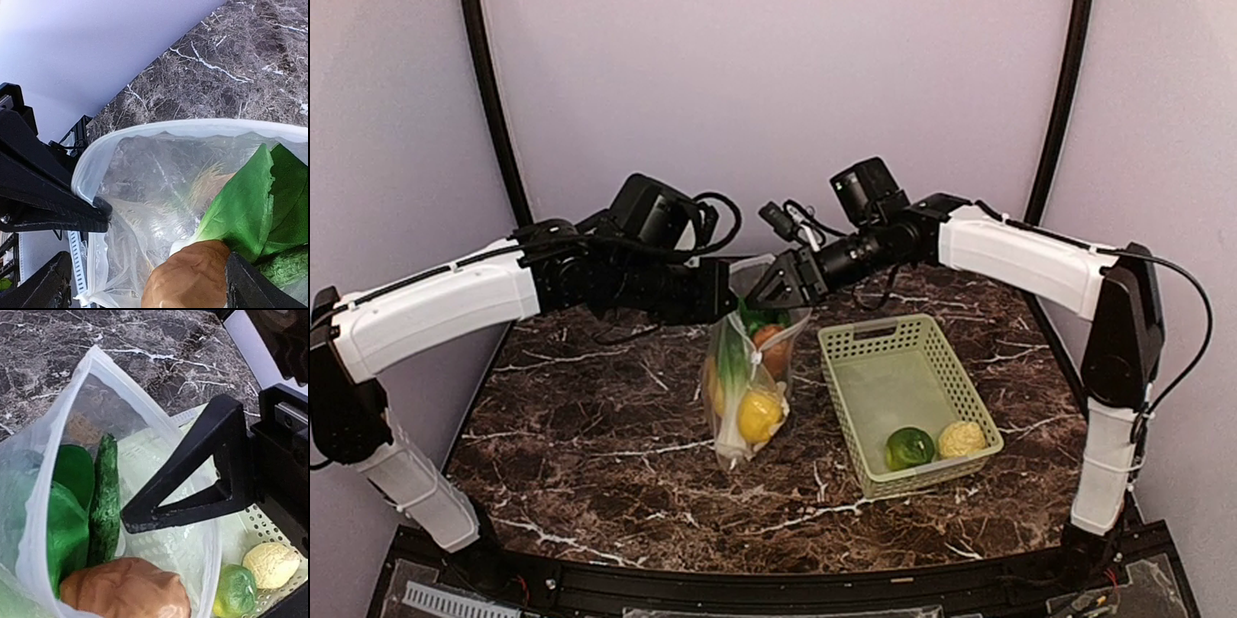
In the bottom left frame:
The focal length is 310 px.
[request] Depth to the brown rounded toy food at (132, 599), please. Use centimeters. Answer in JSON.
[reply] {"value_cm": 14.0}
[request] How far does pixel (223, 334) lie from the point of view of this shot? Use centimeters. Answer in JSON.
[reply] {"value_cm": 68.8}
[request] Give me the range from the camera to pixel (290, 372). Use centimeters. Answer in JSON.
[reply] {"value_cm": 10.5}
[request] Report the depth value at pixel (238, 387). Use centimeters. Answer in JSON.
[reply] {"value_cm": 62.4}
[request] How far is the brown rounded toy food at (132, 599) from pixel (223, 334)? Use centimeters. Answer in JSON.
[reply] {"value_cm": 68.5}
